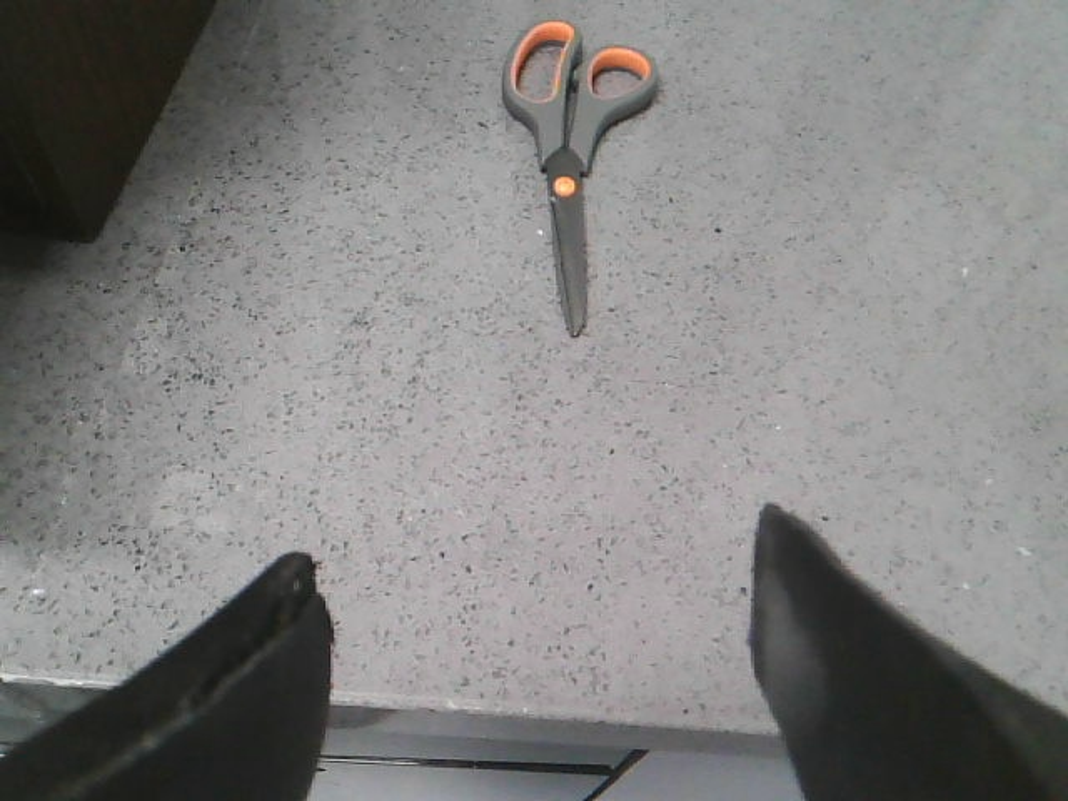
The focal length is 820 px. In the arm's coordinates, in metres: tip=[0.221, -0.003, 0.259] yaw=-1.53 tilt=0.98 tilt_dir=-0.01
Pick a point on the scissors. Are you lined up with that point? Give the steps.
Scissors: pixel (569, 120)
Where the gripper would land if lowered straight down: (511, 797)
Error right in the picture ≈ 0.027 m
Error up in the picture ≈ 0.298 m
Picture right, in the arm's axes = (cos(yaw), sin(yaw)) = (cos(-1.53), sin(-1.53)) = (0.041, -0.999)
Picture up, in the arm's axes = (-sin(yaw), cos(yaw)) = (0.999, 0.041)
Move = error right × picture right + error up × picture up = 0.027 × (0.041, -0.999) + 0.298 × (0.999, 0.041) = (0.299, -0.015) m
Target = tip + move = (0.221, -0.003) + (0.299, -0.015) = (0.520, -0.018) m
Length of the move = √(0.299² + (-0.015)²) = 0.299 m
Lined up (within 0.02 m)? 0.299 ≥ 0.02, so no
